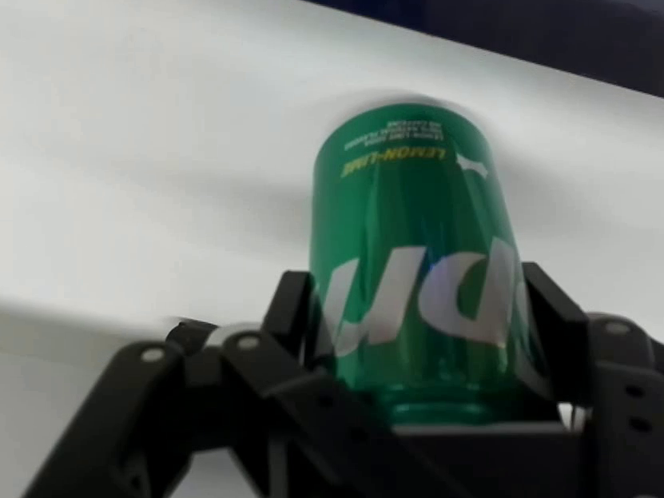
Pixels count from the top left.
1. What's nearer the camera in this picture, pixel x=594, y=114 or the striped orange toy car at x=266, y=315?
Striped orange toy car not visible.
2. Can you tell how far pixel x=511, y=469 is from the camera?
91 millimeters.
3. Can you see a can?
Yes.
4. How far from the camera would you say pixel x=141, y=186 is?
232 millimeters.
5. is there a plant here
No.
